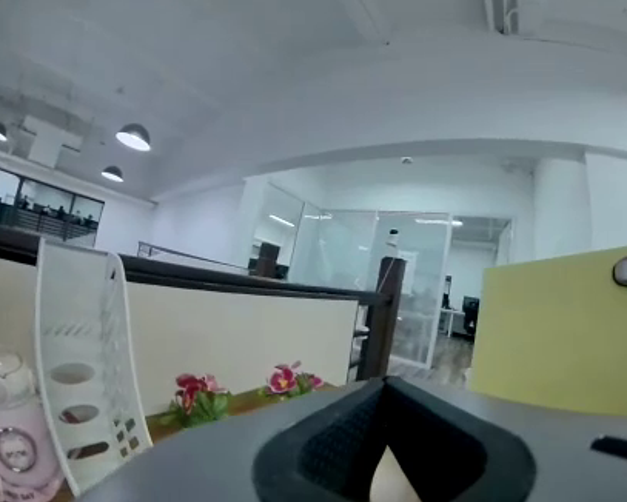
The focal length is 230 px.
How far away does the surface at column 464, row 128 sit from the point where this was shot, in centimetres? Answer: 125 centimetres
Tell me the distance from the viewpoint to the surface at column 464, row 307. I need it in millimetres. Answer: 4745 millimetres
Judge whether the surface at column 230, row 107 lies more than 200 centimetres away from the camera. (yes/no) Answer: Yes
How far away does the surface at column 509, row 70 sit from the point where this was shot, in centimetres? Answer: 107 centimetres
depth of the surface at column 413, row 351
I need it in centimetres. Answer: 305 centimetres
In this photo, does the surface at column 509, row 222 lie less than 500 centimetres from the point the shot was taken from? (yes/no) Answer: Yes
